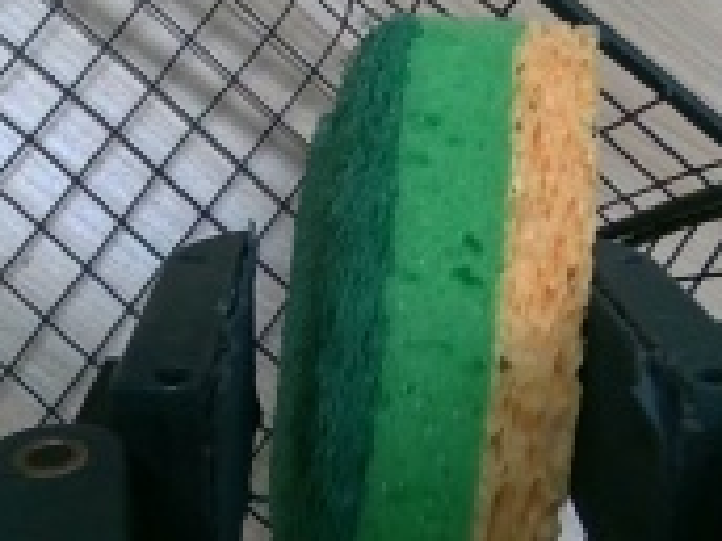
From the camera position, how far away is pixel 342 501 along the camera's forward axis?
81 mm

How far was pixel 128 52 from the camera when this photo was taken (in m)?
0.192

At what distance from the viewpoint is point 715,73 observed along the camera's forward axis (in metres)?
0.216

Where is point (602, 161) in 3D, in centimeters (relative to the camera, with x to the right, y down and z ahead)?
(5.4, -2.5, 20.9)

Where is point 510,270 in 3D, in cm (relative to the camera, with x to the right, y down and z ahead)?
(1.3, 0.0, 8.3)

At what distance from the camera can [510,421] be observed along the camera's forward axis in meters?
0.082

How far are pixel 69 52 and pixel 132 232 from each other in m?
0.041

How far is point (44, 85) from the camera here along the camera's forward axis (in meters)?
0.188

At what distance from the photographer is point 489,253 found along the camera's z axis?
8.2 centimetres

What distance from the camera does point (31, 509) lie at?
63 mm

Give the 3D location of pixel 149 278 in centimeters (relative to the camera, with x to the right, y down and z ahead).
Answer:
(-4.4, 0.2, 18.6)

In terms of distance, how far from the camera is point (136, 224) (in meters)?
0.187

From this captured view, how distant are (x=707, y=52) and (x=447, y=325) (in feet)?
0.538

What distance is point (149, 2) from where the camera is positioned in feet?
0.634
